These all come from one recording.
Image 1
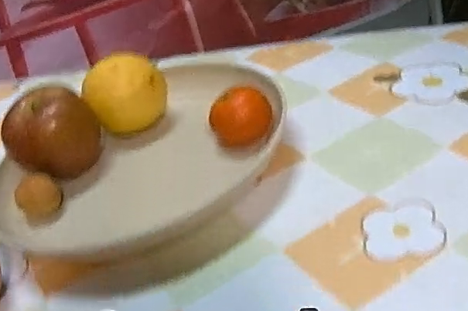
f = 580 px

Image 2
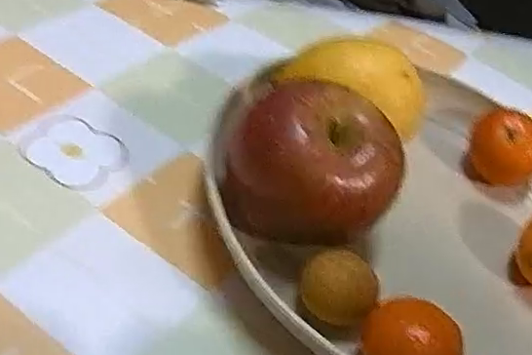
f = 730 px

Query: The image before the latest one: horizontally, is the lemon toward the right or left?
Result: left
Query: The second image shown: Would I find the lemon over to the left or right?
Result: right
